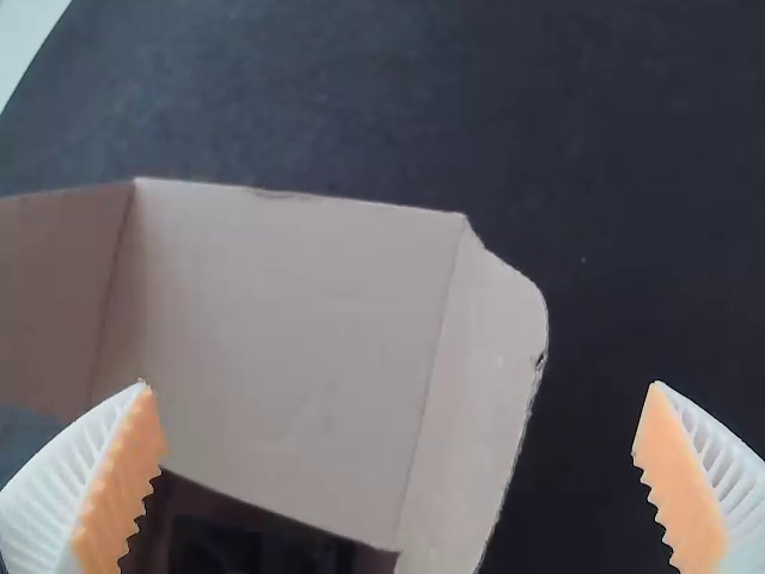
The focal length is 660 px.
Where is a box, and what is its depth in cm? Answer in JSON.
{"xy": [338, 352], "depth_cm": 24.7}
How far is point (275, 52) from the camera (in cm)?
46.5
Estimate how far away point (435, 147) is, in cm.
39.5
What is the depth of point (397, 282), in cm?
24.4
